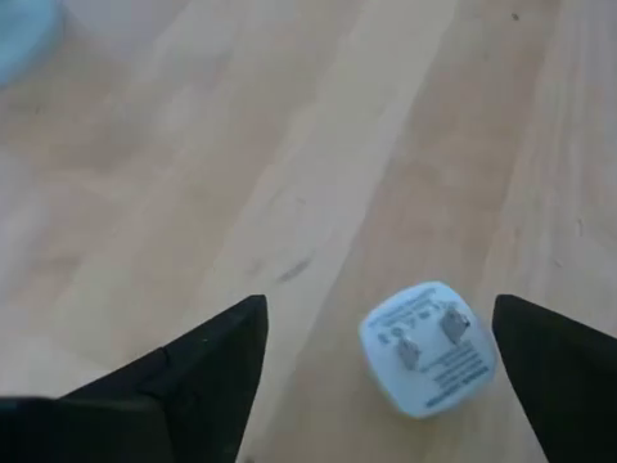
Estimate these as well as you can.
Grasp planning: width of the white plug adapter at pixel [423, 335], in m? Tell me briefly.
To fit around the white plug adapter at pixel [423, 335], the fingers should spread 0.027 m.
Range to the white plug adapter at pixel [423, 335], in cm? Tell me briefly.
The white plug adapter at pixel [423, 335] sits 9.7 cm from the camera.
